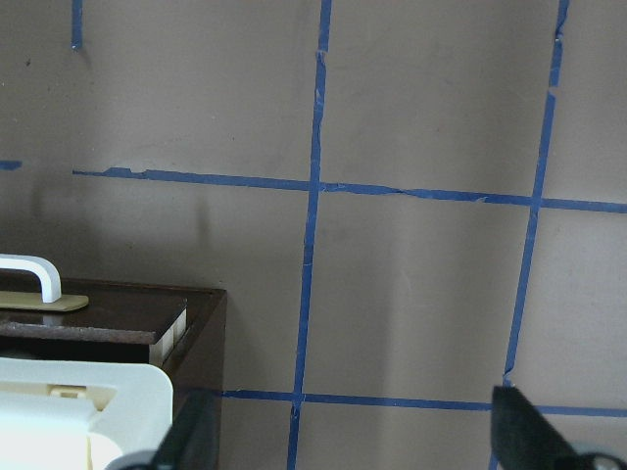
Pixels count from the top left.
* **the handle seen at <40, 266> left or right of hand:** left
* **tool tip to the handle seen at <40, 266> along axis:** 20 centimetres
